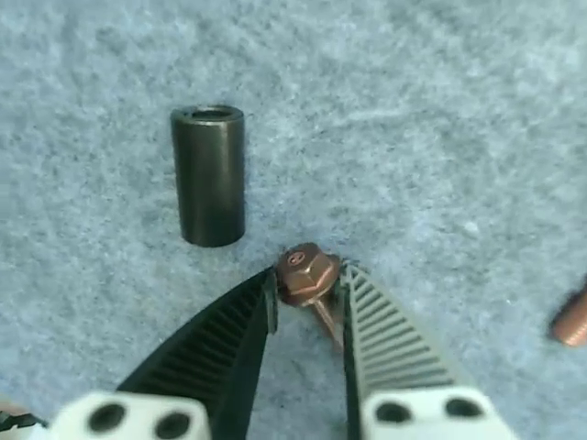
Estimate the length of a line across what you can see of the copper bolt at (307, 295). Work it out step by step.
Physical size ≈ 1.5 cm
Edges: (281, 297), (331, 295)
Size in pixels = √((331 - 281)² + (297 - 295)²) = 50 px
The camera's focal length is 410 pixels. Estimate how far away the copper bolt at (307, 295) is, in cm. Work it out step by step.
Depth = focal length · physical size / size in pixels = 410 · 1.5 / 50 = 12.3 cm
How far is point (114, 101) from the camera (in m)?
0.109
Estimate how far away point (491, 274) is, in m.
0.121
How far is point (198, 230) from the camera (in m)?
0.108
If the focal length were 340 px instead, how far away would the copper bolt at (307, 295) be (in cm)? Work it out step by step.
Depth = focal length · physical size / size in pixels = 340 · 1.5 / 50 = 10.2 cm
